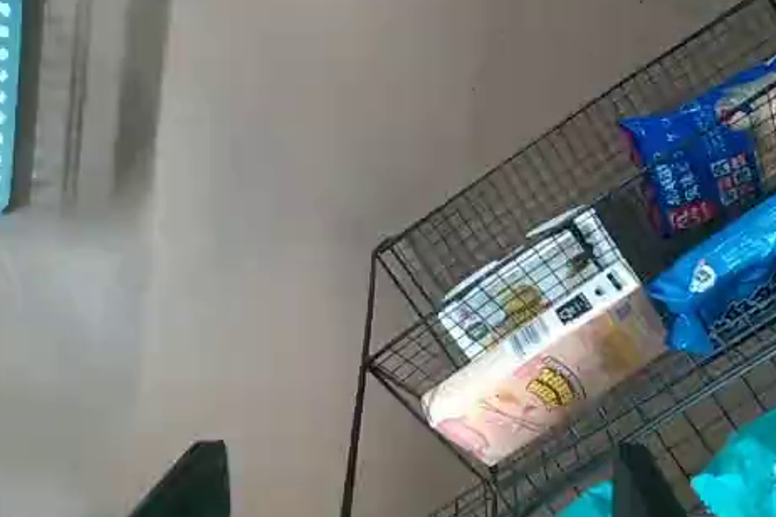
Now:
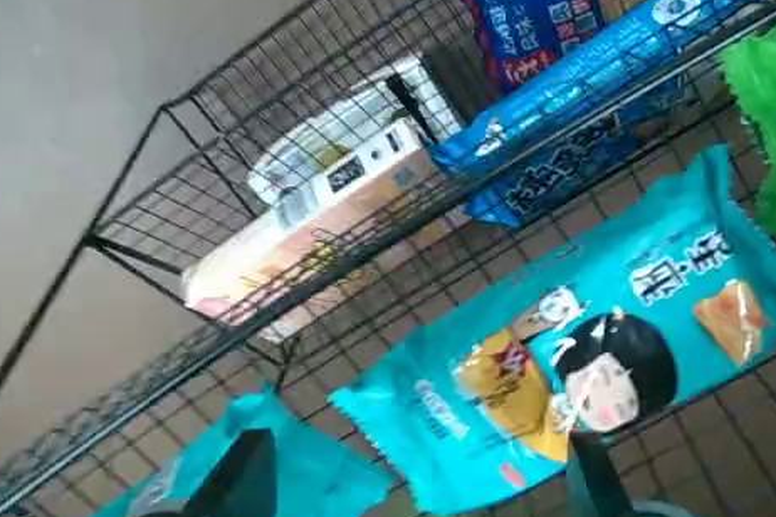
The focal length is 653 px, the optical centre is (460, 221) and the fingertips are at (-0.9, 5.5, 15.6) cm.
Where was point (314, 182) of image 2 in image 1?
[544, 316]
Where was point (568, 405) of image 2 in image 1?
out of view
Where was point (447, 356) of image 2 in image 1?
out of view
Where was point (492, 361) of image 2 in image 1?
out of view
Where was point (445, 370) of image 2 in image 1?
out of view
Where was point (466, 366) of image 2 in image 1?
out of view
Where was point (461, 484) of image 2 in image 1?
out of view
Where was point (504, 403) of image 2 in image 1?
out of view
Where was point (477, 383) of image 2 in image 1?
out of view
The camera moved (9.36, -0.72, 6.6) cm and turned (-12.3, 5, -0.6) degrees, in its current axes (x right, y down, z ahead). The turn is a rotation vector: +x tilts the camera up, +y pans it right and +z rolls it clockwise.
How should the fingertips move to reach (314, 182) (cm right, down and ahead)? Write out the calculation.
Same point in image 1: (544, 316)
Lens distortion: small
With the camera's turn undone = (544, 316) rotated by (12.3, -5, 0.6) degrees = (486, 175)
Parallax in x = 486 - 314 = 172 px
Pixels from centre = 486 - 460 = 26 px
Depth = (focal length * move right - pixels from centre * move ahead) / parallax = (653 * 9.36 - 26 * 6.6) / 172 = (6112.08 - 171.6) / 172 = 5940.48 / 172 = 34.5 cm
Right of the camera = (x - centre x) * depth / focal length = (314 - 460) * 34.5 / 653 = -7.7 cm
Down from the camera = (y - centre y) * depth / focal length = (182 - 221) * 34.5 / 653 = -2.1 cm
Offset = (right, down, depth) - fingertips = (-7.7, -2.1, 34.5) - (-0.9, 5.5, 15.6) = (-6.8, -7.6, 18.9) cm
If I closed now, would that point be between the fingertips? no
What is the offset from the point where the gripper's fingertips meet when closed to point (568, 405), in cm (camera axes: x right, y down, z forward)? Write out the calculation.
Same point in image 1: out of view, so can't triangulate
Depth by eye ~ 16.4 cm
Right of the camera = (x - centre x) * depth / focal length = (568 - 460) * 16.4 / 653 = 2.7 cm
Down from the camera = (y - centre y) * depth / focal length = (405 - 221) * 16.4 / 653 = 4.6 cm
Offset = (right, down, depth) - fingertips = (2.7, 4.6, 16.4) - (-0.9, 5.5, 15.6) = (3.6, -0.9, 0.8) cm
If I closed now, would that point be between the fingertips? maybe
